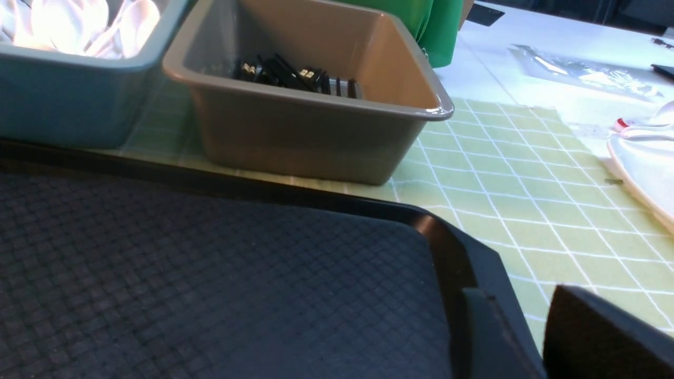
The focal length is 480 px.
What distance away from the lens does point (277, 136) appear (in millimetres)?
364

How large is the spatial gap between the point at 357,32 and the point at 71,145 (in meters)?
0.327

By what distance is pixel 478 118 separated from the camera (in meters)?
0.568

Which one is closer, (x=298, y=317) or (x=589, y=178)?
(x=298, y=317)

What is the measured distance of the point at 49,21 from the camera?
430 mm

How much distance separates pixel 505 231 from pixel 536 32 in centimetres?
72.1

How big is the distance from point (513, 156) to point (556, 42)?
0.534 metres

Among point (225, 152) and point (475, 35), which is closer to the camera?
point (225, 152)

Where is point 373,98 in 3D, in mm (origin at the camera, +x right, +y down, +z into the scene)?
(30, -112, 536)

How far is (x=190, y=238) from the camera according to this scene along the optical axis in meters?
0.321

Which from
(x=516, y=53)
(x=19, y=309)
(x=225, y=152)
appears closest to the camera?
(x=19, y=309)

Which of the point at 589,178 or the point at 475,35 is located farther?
the point at 475,35

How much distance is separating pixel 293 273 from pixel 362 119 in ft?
0.405

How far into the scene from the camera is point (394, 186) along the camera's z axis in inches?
16.53

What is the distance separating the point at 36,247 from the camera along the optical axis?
296 mm

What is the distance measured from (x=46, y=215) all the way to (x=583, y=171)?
47.4 cm

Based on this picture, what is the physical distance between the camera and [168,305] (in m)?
0.274

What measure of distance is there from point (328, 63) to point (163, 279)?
0.366 meters

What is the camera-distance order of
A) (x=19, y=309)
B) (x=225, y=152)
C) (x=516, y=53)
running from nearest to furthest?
1. (x=19, y=309)
2. (x=225, y=152)
3. (x=516, y=53)

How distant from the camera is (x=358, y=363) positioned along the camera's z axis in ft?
0.842

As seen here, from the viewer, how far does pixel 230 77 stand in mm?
531

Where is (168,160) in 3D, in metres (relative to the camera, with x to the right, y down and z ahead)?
(-0.145, -0.031, 0.390)

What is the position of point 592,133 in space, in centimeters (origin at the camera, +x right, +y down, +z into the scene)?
(29.3, -7.7, 57.1)
